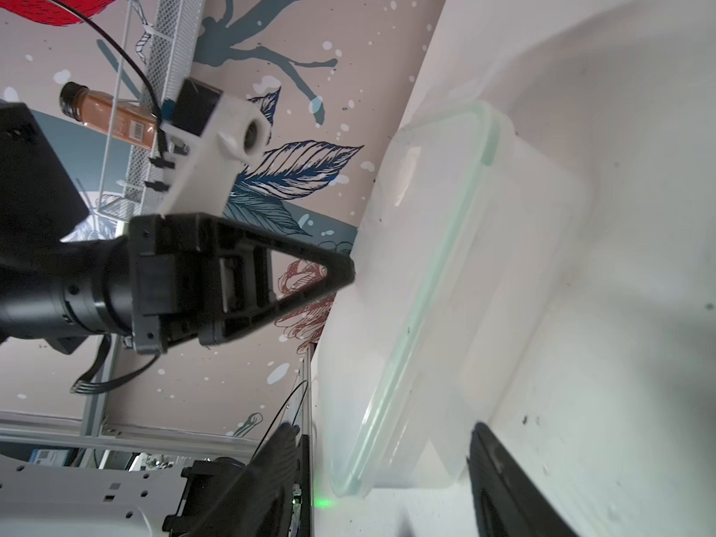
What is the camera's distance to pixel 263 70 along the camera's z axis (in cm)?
50.0

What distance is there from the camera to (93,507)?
1.007 ft

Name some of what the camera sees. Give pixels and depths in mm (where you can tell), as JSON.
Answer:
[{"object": "barcoded jar", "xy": [104, 113], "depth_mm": 423}, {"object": "deeper clear tub", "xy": [520, 279]}]

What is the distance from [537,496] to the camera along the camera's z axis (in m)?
0.065

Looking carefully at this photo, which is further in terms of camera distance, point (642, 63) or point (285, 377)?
point (285, 377)

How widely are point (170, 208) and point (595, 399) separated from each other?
208 mm

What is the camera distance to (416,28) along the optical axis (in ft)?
1.629

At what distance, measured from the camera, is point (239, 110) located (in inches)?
6.83

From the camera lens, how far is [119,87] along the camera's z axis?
1.478 ft

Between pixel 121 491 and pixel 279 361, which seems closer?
pixel 121 491

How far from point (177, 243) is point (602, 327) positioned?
0.196 m

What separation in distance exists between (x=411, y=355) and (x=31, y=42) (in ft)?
2.187

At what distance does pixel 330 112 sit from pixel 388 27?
6.14 inches

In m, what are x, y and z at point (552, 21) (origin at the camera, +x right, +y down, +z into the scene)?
(0.138, -0.163, 0.202)

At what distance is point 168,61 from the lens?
45.7cm

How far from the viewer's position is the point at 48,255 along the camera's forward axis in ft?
0.548

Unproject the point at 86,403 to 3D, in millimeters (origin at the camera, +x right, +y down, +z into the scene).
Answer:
(-560, 261, 664)

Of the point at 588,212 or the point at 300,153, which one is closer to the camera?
the point at 588,212
